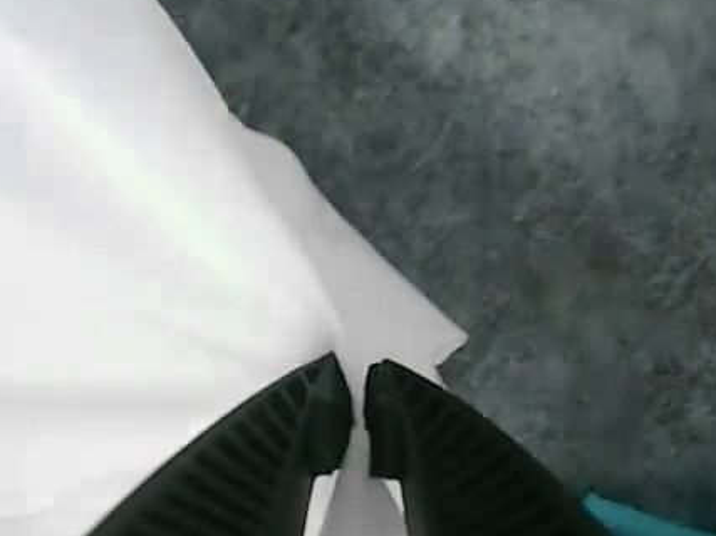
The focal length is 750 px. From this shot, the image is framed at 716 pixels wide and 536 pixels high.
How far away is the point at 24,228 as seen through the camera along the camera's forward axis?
6.53 inches

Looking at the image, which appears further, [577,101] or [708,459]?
[708,459]

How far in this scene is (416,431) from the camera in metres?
0.110

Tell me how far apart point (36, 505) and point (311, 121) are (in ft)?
0.368

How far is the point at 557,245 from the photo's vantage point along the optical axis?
0.688ft

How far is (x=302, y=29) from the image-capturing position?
0.187 metres

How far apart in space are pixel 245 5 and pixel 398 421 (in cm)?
11.6

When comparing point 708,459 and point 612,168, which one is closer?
point 612,168

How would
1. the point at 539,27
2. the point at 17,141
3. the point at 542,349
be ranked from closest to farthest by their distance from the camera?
the point at 17,141, the point at 539,27, the point at 542,349

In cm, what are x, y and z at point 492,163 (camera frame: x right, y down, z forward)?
(3.6, -2.8, 20.2)

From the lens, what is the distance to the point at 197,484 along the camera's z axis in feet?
0.322

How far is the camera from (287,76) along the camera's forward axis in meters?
0.190

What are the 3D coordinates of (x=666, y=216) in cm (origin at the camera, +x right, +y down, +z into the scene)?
(8.9, -1.5, 21.1)

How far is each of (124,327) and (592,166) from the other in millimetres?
128

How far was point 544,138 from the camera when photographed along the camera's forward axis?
201 millimetres

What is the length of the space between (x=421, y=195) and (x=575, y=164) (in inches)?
1.73

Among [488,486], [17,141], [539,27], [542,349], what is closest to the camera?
[488,486]

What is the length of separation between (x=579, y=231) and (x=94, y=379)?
0.428 feet

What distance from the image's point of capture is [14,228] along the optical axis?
166 mm

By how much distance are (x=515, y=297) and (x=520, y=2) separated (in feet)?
0.262

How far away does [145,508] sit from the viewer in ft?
0.304

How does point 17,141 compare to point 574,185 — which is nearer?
point 17,141

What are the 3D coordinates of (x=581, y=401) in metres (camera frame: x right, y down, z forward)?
(0.067, 0.040, 0.223)
